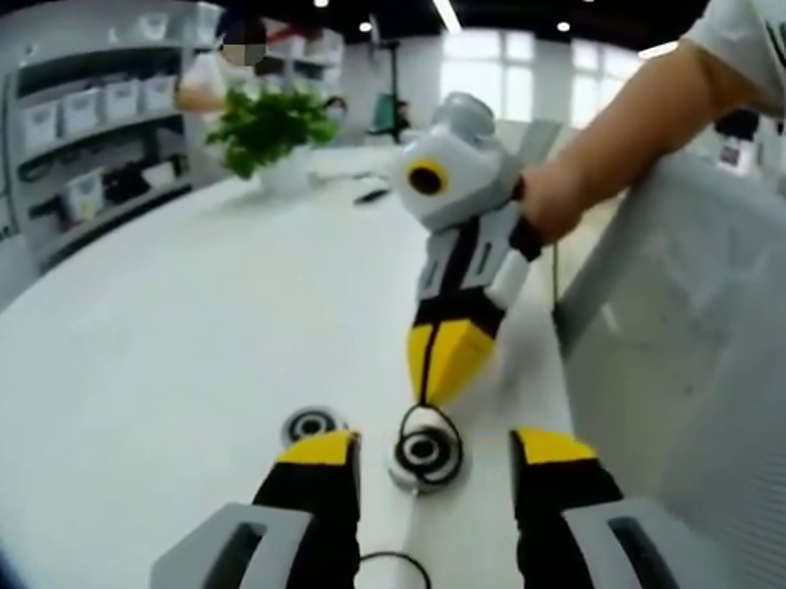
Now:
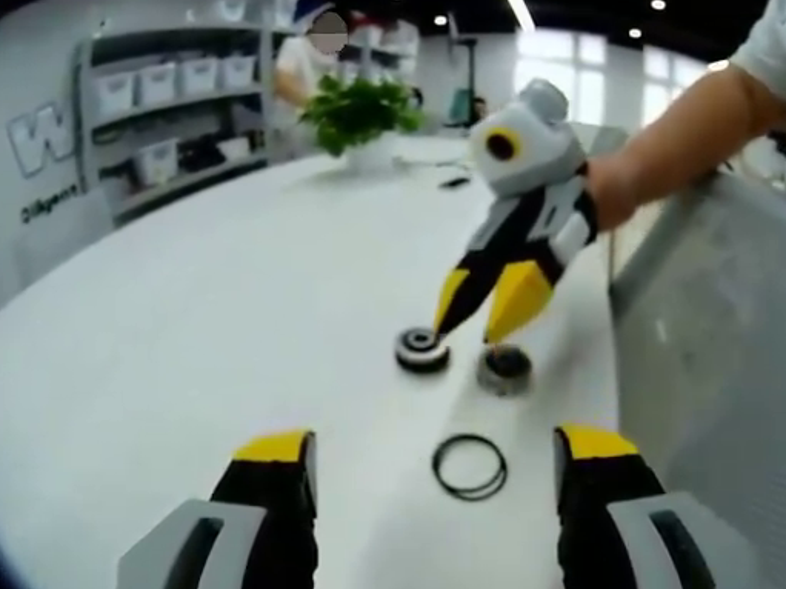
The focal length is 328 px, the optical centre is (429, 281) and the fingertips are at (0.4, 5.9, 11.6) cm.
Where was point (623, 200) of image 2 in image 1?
[566, 215]
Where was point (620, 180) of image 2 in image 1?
[561, 194]
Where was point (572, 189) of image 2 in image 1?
[508, 219]
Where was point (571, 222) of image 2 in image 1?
[508, 261]
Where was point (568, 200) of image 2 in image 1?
[503, 233]
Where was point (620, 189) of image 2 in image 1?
[562, 205]
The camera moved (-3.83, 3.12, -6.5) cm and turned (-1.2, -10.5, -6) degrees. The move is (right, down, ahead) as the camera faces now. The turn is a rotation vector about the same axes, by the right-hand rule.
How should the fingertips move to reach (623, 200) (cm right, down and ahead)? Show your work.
Same point in image 1: (566, 215)
Lens distortion: too large to triangulate
Estimated depth ≈ 23.8 cm
Right of the camera ≈ 16.5 cm
Down from the camera ≈ -6.9 cm
From the fingertips = (right, down, depth) − fingertips = (16.5, -6.9, 23.8) − (0.4, 5.9, 11.6) = (16.1, -12.8, 12.2) cm
Would the fingertips close on that exact spot? no
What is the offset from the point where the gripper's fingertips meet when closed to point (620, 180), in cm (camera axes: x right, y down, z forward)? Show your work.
Same point in image 1: (561, 194)
Lens distortion: too large to triangulate
Estimated depth ≈ 23.4 cm
Right of the camera ≈ 16.2 cm
Down from the camera ≈ -8.5 cm
From the fingertips = (right, down, depth) − fingertips = (16.2, -8.5, 23.4) − (0.4, 5.9, 11.6) = (15.8, -14.4, 11.8) cm
Would the fingertips close on that exact spot? no
